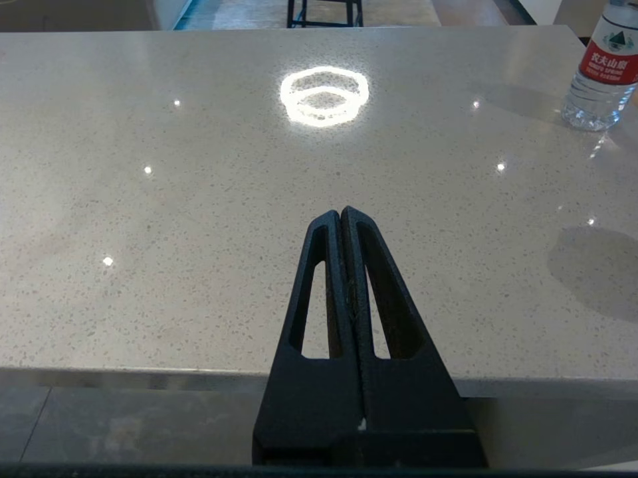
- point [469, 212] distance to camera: 43 centimeters
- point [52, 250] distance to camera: 40 centimeters
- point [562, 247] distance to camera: 40 centimeters
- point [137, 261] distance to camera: 39 centimeters
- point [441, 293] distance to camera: 37 centimeters
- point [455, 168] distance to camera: 47 centimeters
